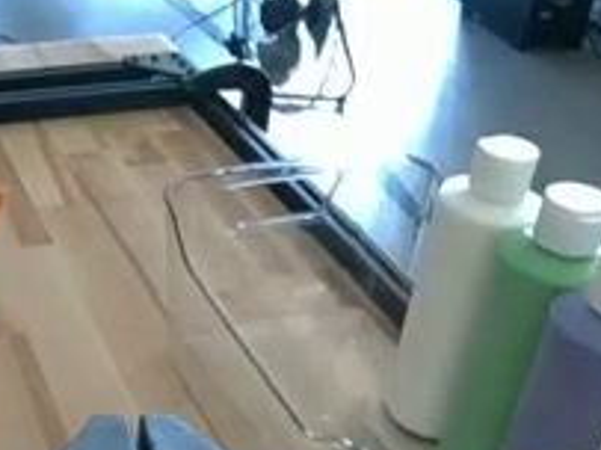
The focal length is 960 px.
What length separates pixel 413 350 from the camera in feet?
1.75

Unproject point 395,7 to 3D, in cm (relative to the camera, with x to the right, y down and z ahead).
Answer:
(32.2, -80.6, 383.3)

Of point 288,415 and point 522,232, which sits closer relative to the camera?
point 522,232

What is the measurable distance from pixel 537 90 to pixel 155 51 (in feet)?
8.21

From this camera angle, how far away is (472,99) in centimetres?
315.7

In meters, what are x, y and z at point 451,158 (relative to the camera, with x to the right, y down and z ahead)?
(0.383, -0.175, 2.777)

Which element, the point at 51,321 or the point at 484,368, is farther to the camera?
the point at 51,321

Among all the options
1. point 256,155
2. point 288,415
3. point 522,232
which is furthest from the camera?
point 256,155

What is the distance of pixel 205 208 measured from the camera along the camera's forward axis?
0.73 m

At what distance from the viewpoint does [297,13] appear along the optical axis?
265.9cm

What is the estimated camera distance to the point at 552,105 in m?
3.18

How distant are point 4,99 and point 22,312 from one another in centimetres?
30.8

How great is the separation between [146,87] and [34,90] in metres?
0.10

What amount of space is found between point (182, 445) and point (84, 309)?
52.0cm

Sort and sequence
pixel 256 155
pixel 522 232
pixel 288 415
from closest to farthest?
pixel 522 232 < pixel 288 415 < pixel 256 155

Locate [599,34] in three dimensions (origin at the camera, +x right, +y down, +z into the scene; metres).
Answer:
(0.975, -0.640, 3.648)

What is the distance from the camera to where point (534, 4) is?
3453 mm

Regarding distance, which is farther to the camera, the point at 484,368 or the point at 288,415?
the point at 288,415

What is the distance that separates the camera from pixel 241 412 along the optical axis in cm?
53.8

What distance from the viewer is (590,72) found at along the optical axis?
346.3 centimetres

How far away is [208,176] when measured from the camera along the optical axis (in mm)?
743

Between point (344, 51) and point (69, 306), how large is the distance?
8.213 feet

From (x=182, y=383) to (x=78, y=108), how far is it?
1.250 feet
